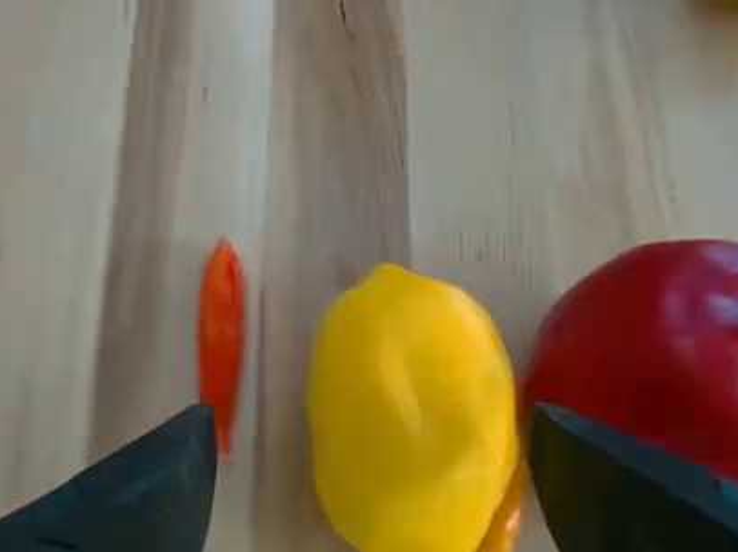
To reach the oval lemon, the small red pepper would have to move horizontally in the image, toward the right.
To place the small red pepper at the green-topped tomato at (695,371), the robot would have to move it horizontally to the right in the image.
